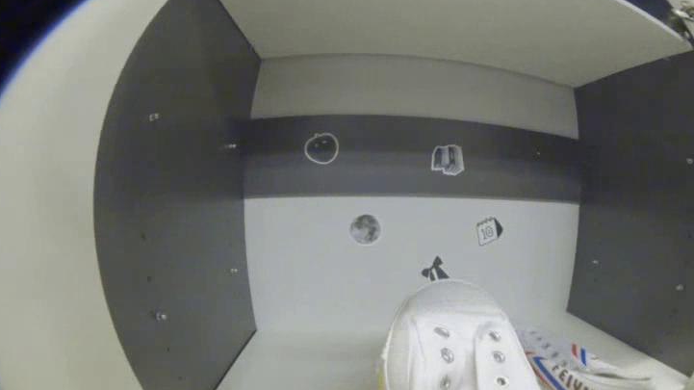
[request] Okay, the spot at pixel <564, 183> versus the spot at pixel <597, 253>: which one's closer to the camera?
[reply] the spot at pixel <597, 253>
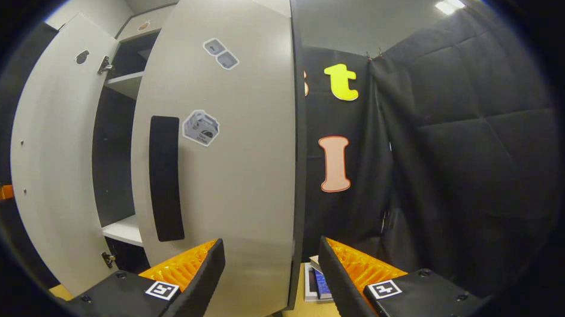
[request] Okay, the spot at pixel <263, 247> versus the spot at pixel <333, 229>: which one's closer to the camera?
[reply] the spot at pixel <263, 247>
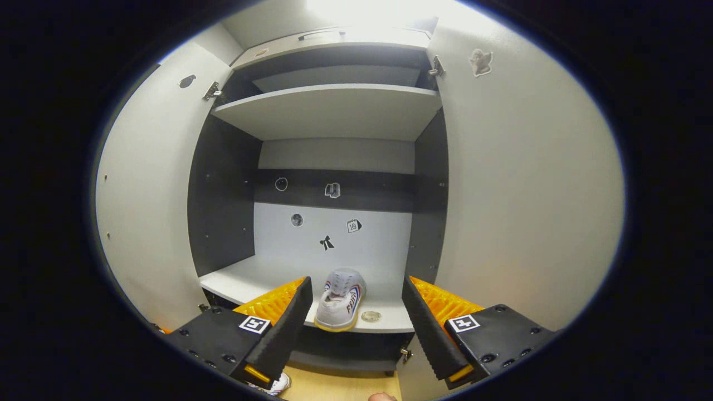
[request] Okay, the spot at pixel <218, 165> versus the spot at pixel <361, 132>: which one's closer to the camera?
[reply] the spot at pixel <218, 165>
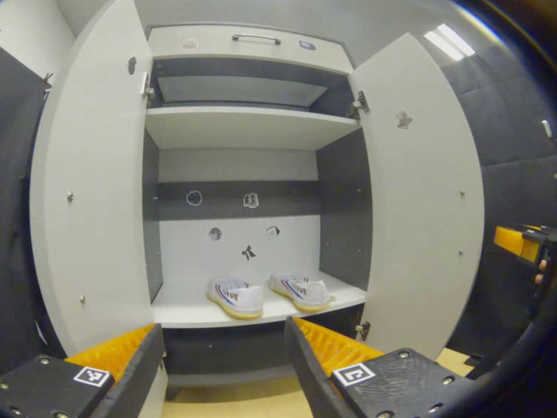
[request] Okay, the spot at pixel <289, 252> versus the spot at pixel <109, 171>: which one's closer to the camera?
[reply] the spot at pixel <109, 171>
